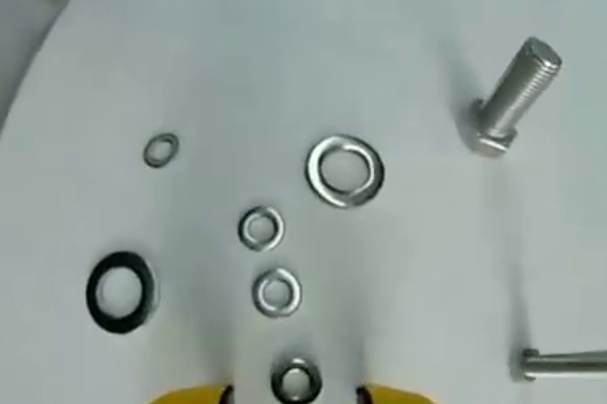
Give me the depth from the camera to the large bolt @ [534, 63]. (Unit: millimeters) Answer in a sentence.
The large bolt @ [534, 63] appears at a camera distance of 93 millimeters.

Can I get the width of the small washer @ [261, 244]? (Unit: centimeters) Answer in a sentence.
The width of the small washer @ [261, 244] is 1.8 centimeters.

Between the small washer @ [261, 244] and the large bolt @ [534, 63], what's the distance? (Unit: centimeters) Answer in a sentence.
The actual distance between the small washer @ [261, 244] and the large bolt @ [534, 63] is close to 13.6 centimeters.

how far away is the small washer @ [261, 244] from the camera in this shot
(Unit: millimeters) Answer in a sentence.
The depth of the small washer @ [261, 244] is 137 millimeters.

